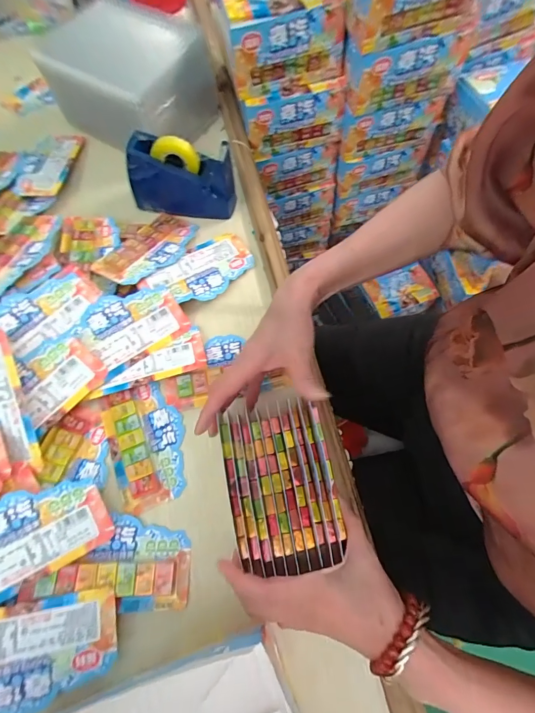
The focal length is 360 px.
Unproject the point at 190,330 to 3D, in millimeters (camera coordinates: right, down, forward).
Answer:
(-93, -31, 437)

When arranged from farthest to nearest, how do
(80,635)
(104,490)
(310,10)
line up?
(310,10) → (104,490) → (80,635)

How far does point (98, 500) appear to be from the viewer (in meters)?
0.350

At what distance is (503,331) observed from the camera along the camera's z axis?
0.780 feet

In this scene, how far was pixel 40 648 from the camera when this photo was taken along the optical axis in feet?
0.987

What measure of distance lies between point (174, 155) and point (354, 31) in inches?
11.14

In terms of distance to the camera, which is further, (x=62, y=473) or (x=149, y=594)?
(x=62, y=473)

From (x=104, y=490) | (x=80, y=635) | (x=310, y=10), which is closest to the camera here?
(x=80, y=635)

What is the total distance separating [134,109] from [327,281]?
1.182ft

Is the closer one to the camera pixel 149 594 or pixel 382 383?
pixel 149 594

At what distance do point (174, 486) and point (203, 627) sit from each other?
123mm

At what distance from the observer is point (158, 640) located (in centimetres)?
31.6

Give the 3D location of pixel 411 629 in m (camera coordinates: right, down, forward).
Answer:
(0.102, 0.194, 0.260)

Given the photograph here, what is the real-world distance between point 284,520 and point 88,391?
0.242 metres

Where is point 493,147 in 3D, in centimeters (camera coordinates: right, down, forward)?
(16.3, -15.0, 26.3)

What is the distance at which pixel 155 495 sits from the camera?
368mm

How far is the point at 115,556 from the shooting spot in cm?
34.1

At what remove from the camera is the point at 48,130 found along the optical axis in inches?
24.50

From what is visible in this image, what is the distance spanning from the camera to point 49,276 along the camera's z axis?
41.5cm

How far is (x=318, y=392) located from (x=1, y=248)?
405mm

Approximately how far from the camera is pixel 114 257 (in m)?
0.441

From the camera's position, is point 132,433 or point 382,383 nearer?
point 132,433

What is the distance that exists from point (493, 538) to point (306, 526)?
147 mm
